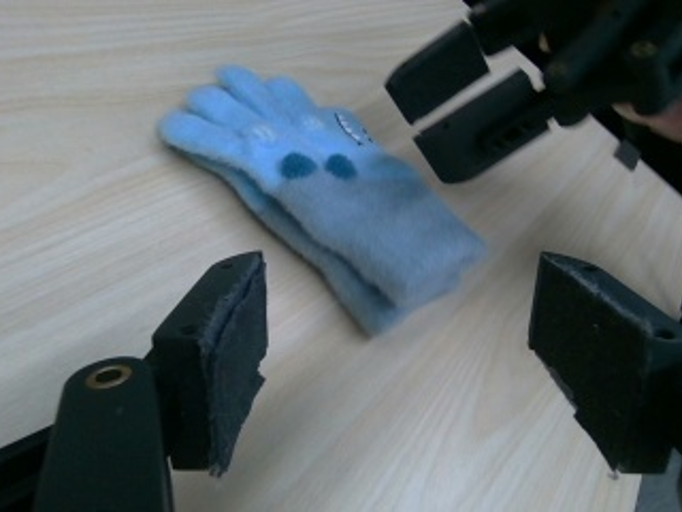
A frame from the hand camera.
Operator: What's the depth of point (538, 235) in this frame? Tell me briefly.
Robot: It's about 263 mm away.
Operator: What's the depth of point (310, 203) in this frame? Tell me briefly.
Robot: It's about 172 mm away.
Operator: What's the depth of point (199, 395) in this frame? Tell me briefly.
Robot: It's about 69 mm away.
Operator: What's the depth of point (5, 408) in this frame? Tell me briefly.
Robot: It's about 118 mm away.
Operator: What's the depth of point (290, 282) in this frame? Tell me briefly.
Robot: It's about 174 mm away.
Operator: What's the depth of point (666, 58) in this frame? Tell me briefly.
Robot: It's about 115 mm away.
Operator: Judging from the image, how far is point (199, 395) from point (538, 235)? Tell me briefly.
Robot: roughly 239 mm
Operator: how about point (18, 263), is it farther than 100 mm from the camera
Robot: Yes
